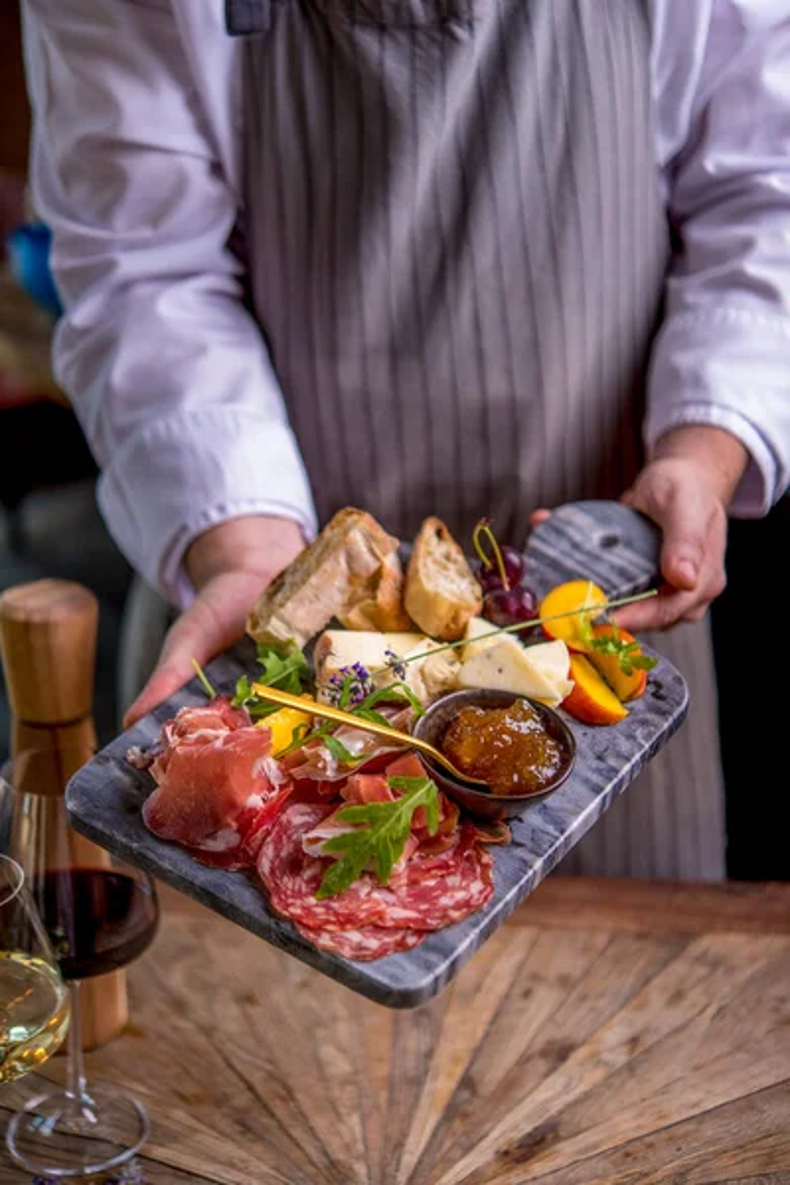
Query: need width of the shirt cuff near column 200, row 486
Use millimeters. Reply in plain English.
Result: Side to side, the width of the shirt cuff near column 200, row 486 is about 126 mm.
Query: I'm wondering whether the antipasti platter is less wide than 400 mm.
Result: yes
Query: Looking at the picture, what's the actual width of the prosciutto slice near column 216, row 785, in millimeters? Reply in plain English.
Result: The width across the prosciutto slice near column 216, row 785 works out to 77 mm.
Query: Which is closer: the shirt cuff near column 200, row 486, the prosciutto slice near column 216, row 785? Reply in plain English.
Result: Depth-wise, of the shirt cuff near column 200, row 486 and the prosciutto slice near column 216, row 785, the nearer is the prosciutto slice.
